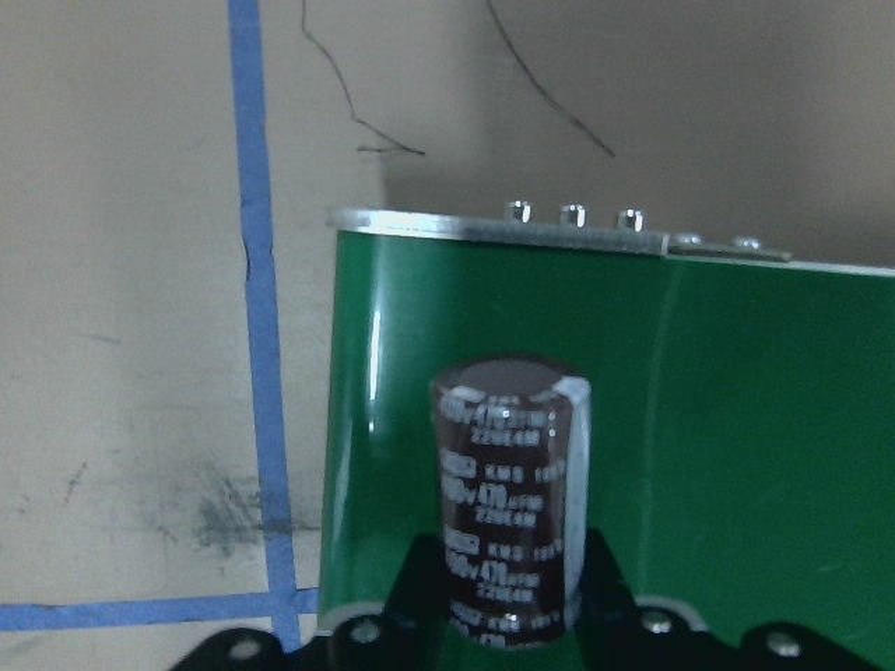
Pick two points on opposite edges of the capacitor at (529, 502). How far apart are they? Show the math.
True span: about 3.0 cm
Edges: (441, 502), (586, 502)
Span in the image = 586 - 441 = 145 px
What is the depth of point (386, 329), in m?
0.16
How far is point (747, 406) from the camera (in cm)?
17.1
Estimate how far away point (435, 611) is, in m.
0.12
